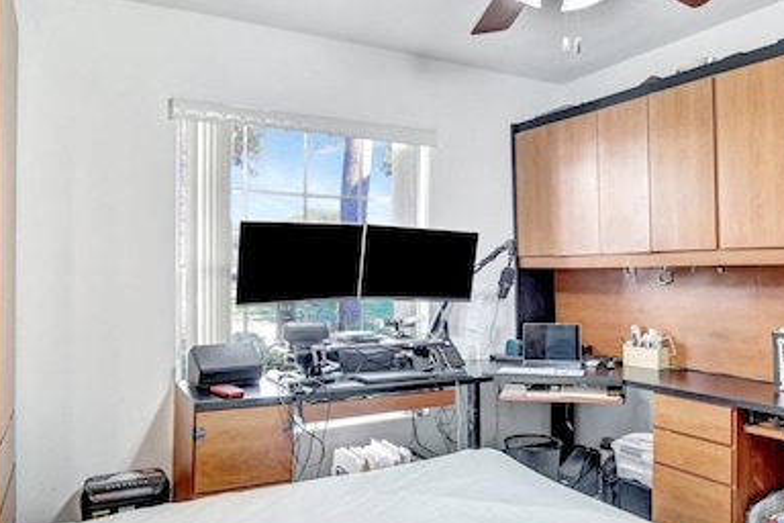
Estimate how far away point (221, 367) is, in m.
2.855
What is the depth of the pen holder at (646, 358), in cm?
330.9
